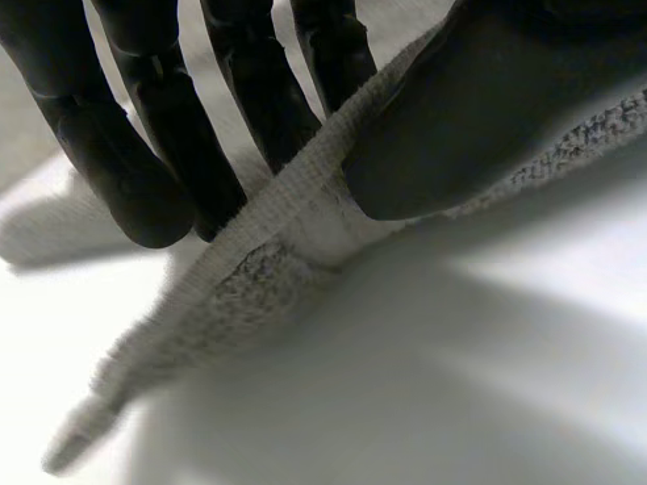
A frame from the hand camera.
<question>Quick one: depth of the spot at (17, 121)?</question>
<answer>approximately 546 mm</answer>
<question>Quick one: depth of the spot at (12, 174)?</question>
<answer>approximately 552 mm</answer>
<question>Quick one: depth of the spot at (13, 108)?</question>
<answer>approximately 541 mm</answer>
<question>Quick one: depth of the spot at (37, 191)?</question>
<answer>approximately 515 mm</answer>
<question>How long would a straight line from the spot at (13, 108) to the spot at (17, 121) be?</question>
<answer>approximately 14 mm</answer>
